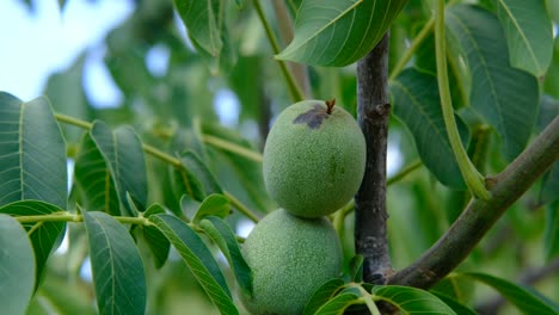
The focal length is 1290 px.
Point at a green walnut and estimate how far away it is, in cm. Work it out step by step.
Position in the image: (314, 158)
Endpoints: (303, 216), (324, 102)
Size in the image = sqrt((324 - 303)^2 + (216 - 102)^2) = 116 px
Physical size ≈ 4.9 cm
Depth = focal length * physical size / size in the image = 1290 * 4.9 / 116 = 54.5 cm
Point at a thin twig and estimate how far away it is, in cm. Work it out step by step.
Position in the image: (374, 162)
Endpoints: (372, 279), (386, 34)
Size in the image = sqrt((386 - 372)^2 + (279 - 34)^2) = 245 px
Physical size ≈ 10.6 cm
Depth = focal length * physical size / size in the image = 1290 * 10.6 / 245 = 55.8 cm
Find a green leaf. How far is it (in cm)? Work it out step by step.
Position in the image: (495, 76)
Endpoints: (464, 5), (524, 146)
Size in the image = sqrt((524 - 464)^2 + (146 - 5)^2) = 153 px
Physical size ≈ 7.2 cm
Depth = focal length * physical size / size in the image = 1290 * 7.2 / 153 = 60.7 cm
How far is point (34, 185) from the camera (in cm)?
53.0
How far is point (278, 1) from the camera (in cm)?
67.7
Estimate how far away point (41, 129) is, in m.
0.55
